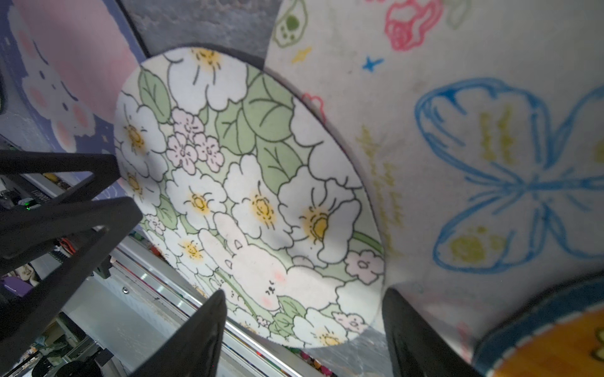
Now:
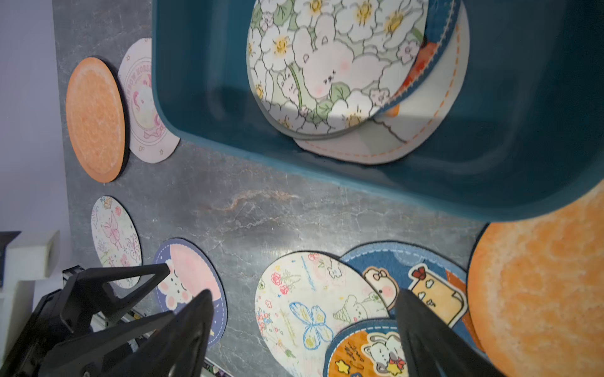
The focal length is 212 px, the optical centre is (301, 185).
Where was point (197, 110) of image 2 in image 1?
out of view
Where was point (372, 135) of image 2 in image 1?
out of view
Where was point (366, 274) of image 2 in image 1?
out of view
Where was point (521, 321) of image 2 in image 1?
out of view
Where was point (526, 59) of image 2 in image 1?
out of view
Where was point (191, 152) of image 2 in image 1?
out of view
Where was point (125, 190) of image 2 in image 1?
out of view
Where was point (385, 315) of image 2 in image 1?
out of view
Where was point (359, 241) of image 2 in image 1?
out of view
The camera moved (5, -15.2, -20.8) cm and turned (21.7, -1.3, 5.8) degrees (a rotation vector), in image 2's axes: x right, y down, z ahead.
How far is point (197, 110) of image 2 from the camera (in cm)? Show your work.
In image 1: out of view, so can't triangulate
Estimated depth ≈ 25.4 cm
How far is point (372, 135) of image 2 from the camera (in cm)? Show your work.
In image 1: out of view, so can't triangulate
Estimated depth ≈ 20.9 cm
